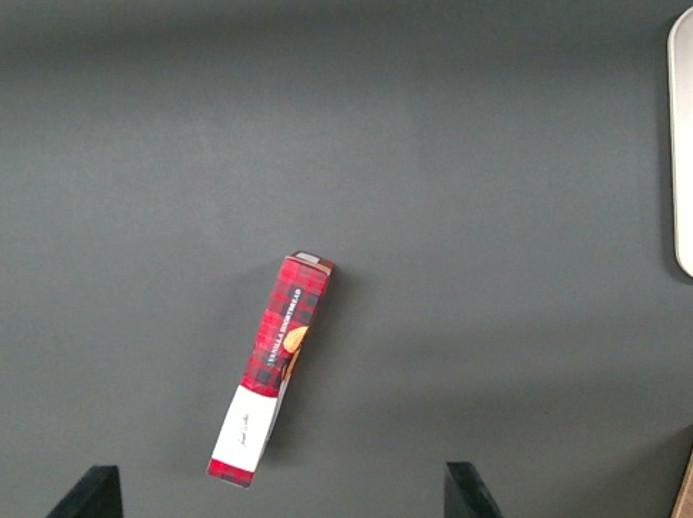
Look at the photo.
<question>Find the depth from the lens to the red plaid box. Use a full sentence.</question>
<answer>The red plaid box lies at roughly 477 millimetres from the camera.</answer>
